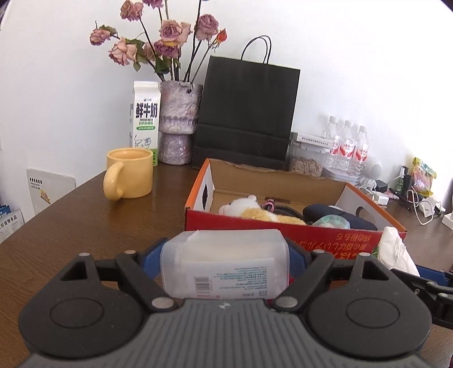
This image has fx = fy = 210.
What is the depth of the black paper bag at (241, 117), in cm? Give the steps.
Physical size ≈ 25.0 cm
Edges: (199, 110), (291, 125)
Apparent size = √((291 − 199)² + (125 − 110)²) = 93 px
Depth = focal length × physical size ÷ apparent size = 210 × 25.0 ÷ 93 = 56.5 cm
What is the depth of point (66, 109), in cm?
65.5
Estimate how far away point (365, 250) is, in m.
0.235
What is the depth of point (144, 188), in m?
0.384
